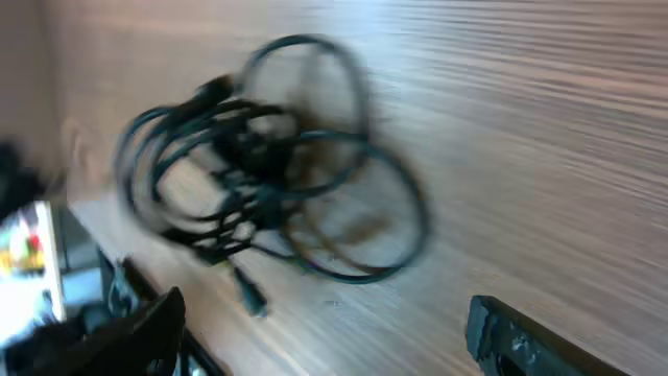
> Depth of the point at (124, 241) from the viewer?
About 56.0 cm.
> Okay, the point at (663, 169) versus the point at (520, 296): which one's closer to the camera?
The point at (663, 169), by the look of it.
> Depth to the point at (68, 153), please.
It's about 72.4 cm away.
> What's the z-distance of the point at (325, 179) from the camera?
23.4 cm.
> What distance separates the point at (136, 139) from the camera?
Its depth is about 45.2 cm.
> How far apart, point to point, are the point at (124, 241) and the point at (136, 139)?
20.6 cm or so.
